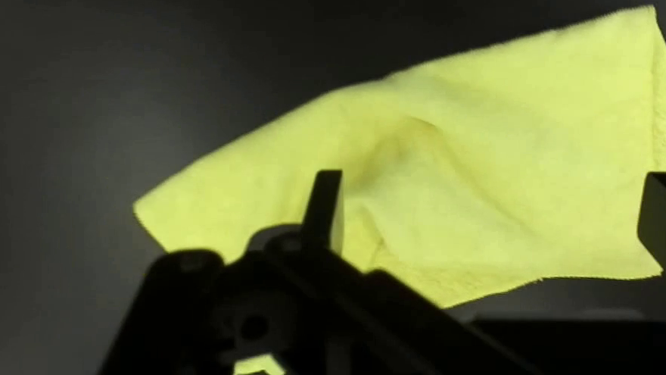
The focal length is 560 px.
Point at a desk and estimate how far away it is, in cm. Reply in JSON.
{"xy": [129, 26], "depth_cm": 38.4}
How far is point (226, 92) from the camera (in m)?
0.383
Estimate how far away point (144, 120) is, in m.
0.396
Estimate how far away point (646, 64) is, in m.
0.332
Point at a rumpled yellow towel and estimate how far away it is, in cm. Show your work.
Pixel: (493, 140)
Opposite edges: (401, 71), (462, 303)
Size in the image = √((462 - 401)² + (303 - 71)²) = 240 px
Actual size ≈ 16.0 cm
Depth = focal length × actual size / size in the image = 560 × 16.0 / 240 = 37.3 cm
